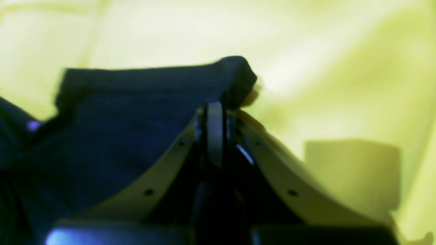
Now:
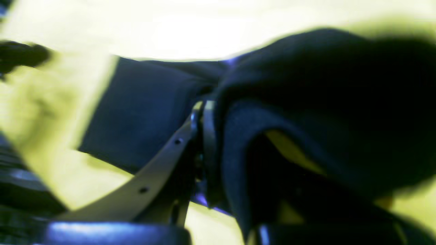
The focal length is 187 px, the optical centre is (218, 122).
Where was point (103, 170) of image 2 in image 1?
out of view
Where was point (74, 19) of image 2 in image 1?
out of view
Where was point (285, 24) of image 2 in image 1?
[130, 37]
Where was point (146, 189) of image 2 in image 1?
on the gripper
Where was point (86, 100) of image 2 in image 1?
out of view
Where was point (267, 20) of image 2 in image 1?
[107, 27]
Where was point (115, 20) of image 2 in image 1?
out of view
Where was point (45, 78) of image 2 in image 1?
out of view
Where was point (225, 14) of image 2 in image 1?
[57, 13]
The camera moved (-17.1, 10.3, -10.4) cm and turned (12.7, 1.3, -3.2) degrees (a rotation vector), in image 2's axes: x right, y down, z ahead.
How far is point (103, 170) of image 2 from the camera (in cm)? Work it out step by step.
In image 1: out of view, so can't triangulate
Depth by eye ≈ 27.6 cm
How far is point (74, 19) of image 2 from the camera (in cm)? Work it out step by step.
In image 1: out of view, so can't triangulate
Depth by eye ≈ 41.9 cm
